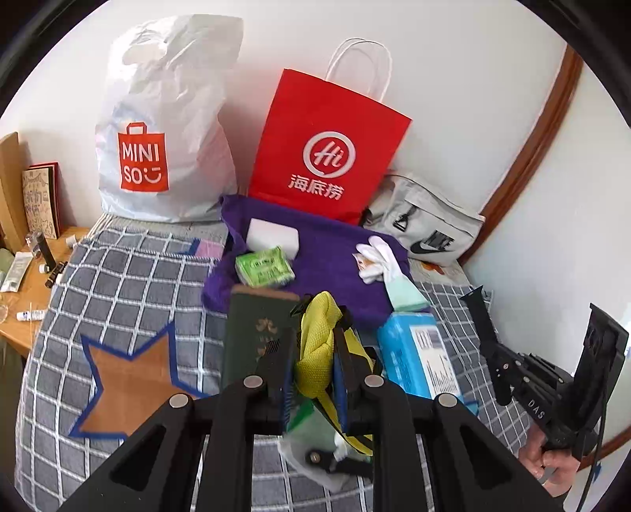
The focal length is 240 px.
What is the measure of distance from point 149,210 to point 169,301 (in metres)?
0.162

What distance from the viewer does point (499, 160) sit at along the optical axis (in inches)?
20.12

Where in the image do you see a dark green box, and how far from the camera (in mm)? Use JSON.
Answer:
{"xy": [252, 335], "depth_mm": 222}

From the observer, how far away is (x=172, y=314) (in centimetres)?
26.1

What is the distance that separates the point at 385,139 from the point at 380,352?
344 millimetres

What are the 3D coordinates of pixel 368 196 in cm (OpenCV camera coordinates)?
(10.8, -14.7, 43.7)

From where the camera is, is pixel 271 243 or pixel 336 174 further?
pixel 336 174

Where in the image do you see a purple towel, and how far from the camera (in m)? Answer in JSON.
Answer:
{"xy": [327, 268], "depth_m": 0.411}

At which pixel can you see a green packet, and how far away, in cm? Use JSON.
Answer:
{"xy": [265, 266], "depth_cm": 32.1}

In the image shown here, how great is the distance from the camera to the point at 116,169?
0.242 meters

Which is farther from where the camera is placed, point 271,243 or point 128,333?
point 271,243

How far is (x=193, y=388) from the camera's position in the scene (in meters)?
0.216

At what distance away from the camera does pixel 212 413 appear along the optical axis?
0.210 ft

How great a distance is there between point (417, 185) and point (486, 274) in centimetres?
46.7

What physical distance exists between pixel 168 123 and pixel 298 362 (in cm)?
29.2

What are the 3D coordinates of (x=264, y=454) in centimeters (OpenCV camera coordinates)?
(-4.8, 18.6, 19.5)

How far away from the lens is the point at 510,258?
577 millimetres

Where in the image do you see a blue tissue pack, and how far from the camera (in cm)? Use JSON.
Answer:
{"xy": [417, 354], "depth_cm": 28.3}

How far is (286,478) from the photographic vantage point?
181 mm

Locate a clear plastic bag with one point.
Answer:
(315,445)

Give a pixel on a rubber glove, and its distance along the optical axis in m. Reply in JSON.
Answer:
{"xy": [404, 297], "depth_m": 0.372}

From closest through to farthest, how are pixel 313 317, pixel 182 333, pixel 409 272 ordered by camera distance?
pixel 313 317 < pixel 182 333 < pixel 409 272

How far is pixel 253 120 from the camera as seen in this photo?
38.9 centimetres
